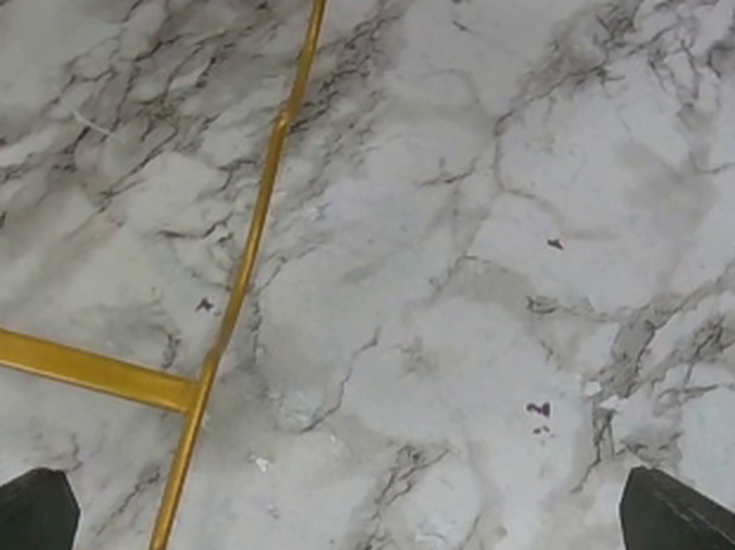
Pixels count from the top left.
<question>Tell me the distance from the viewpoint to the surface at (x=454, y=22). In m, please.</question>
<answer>0.459 meters.</answer>
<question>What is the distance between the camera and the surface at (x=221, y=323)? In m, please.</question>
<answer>That's 0.359 meters.</answer>
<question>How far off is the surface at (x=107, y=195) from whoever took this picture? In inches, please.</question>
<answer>Depth: 14.9 inches.</answer>
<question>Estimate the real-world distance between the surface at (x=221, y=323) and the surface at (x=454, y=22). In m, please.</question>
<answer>0.198 meters or so.</answer>
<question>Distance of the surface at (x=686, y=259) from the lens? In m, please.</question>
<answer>I'd estimate 0.417 meters.</answer>
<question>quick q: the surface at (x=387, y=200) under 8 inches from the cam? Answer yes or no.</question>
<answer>no</answer>
